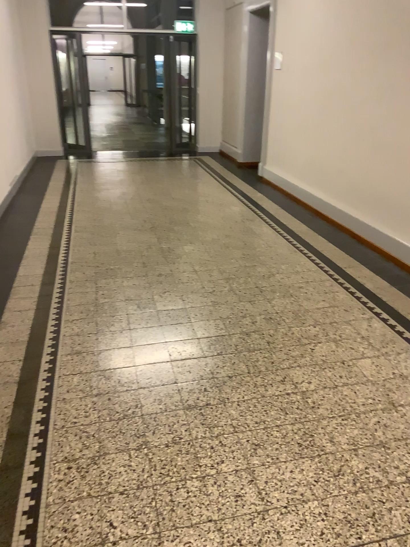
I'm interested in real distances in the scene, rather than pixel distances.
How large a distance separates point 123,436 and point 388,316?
192 centimetres

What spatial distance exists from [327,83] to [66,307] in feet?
11.6

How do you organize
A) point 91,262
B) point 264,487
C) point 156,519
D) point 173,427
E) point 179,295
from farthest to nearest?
point 91,262 > point 179,295 > point 173,427 > point 264,487 > point 156,519

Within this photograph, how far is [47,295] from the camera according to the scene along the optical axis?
3268 mm

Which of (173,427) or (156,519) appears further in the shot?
(173,427)

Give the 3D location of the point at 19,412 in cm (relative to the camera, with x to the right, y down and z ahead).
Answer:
(-87, 68, 212)

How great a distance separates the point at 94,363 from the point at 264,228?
8.70ft

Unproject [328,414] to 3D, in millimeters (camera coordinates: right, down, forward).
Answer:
(590, 695, 2141)

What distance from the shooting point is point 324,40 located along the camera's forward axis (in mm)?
4727

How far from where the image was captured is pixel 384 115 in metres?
3.84

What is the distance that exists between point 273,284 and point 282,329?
0.66 meters

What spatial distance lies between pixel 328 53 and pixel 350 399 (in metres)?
3.78

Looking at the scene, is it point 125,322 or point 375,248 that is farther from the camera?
point 375,248

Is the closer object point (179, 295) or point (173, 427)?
point (173, 427)

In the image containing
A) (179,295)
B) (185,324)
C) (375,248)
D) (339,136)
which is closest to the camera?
(185,324)

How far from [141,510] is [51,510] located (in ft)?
1.09

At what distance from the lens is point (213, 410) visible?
7.09 ft

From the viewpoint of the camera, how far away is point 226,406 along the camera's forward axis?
86.3 inches

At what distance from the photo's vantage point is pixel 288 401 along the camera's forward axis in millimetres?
2225

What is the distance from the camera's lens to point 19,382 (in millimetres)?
2334

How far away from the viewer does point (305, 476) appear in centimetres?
181

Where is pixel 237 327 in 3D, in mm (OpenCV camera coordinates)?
(209, 378, 2879)

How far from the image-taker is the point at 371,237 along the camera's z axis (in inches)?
162
